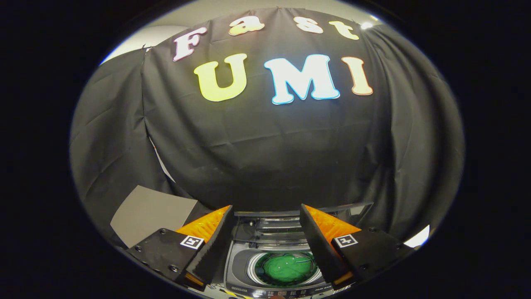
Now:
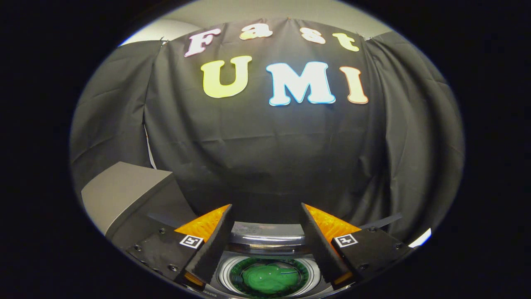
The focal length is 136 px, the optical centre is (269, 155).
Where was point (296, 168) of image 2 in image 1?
[305, 163]
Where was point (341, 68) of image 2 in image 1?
[343, 58]
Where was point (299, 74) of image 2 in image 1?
[300, 69]
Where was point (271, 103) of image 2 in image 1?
[274, 102]
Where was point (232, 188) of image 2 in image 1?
[246, 185]
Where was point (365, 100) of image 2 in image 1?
[369, 91]
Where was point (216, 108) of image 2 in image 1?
[219, 112]
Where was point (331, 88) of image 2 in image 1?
[334, 82]
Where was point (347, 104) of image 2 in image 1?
[351, 97]
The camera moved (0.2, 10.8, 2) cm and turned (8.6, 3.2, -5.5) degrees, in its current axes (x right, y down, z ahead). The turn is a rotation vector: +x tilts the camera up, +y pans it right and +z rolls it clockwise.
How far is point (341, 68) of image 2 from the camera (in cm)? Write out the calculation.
In image 1: (343, 58)
Lens distortion: too large to triangulate
Depth ≈ 57.3 cm
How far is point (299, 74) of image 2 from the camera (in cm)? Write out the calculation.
In image 1: (300, 69)
Lens distortion: too large to triangulate
Depth ≈ 61.1 cm
